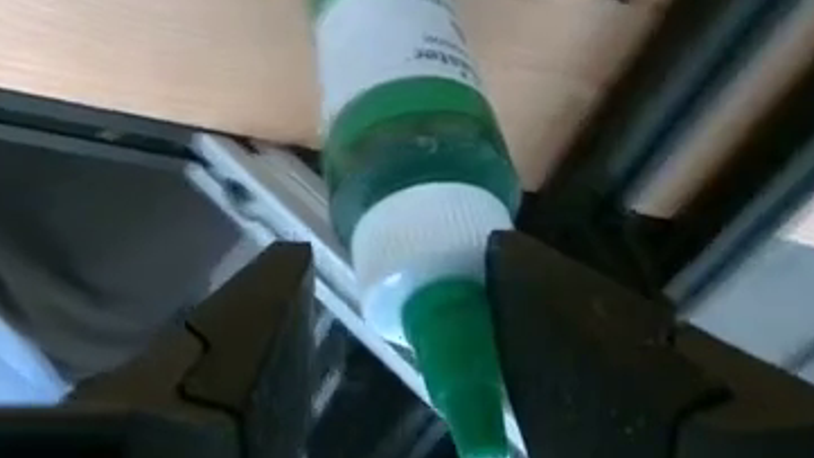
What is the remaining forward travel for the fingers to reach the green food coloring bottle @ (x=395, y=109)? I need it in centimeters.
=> 3.0
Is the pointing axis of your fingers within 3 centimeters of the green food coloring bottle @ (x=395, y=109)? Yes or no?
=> yes
